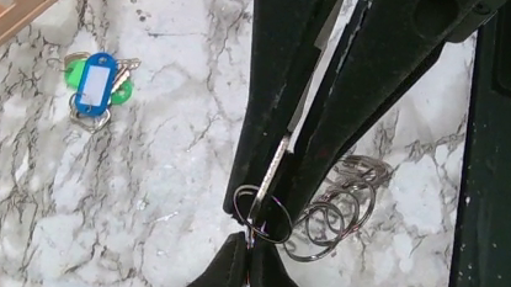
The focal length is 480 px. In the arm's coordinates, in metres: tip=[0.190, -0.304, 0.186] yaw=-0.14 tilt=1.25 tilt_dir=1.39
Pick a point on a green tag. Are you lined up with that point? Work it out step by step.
Green tag: at (75, 74)
Going straight down, the gripper lands at: (251, 246)
Offset right in the picture: about -0.118 m
Offset up in the picture: about 0.161 m
Picture right, in the arm's axes = (cos(yaw), sin(yaw)) = (cos(-0.14), sin(-0.14)) = (0.990, -0.140)
Picture up, in the arm's axes = (-sin(yaw), cos(yaw)) = (0.140, 0.990)
Move = offset right * picture right + offset up * picture up = -0.118 * (0.990, -0.140) + 0.161 * (0.140, 0.990) = (-0.094, 0.176) m
New position = tip + move = (0.190, -0.304) + (-0.094, 0.176) = (0.096, -0.128) m
Length of the move = sqrt((-0.094)^2 + 0.176^2) = 0.200 m
Lined up (within 0.02 m)? 0.200 >= 0.02, so no
